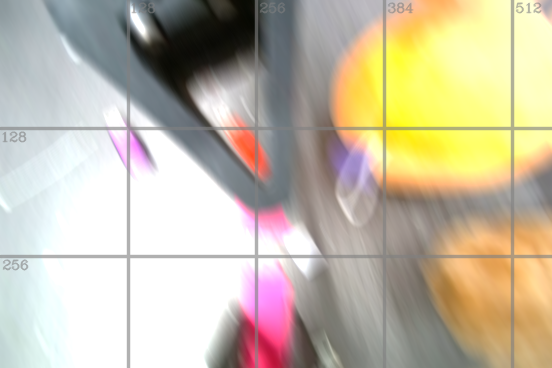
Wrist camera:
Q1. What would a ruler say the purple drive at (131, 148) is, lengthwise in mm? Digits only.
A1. 51

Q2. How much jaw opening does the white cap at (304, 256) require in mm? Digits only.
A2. 19

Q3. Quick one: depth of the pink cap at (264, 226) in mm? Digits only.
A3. 83

